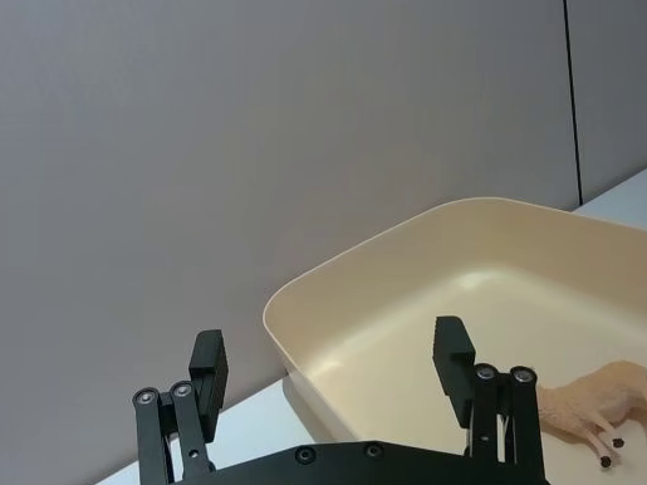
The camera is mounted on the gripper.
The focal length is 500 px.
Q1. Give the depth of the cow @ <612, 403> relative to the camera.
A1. 29 centimetres

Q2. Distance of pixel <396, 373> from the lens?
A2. 40 centimetres

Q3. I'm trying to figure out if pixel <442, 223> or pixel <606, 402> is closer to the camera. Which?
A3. pixel <606, 402>

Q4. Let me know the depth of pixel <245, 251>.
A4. 39 centimetres

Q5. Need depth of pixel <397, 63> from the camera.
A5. 41 centimetres

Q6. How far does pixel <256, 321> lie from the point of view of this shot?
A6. 41 centimetres

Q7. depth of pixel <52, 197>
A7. 32 centimetres

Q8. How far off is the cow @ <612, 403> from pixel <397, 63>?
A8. 29 centimetres

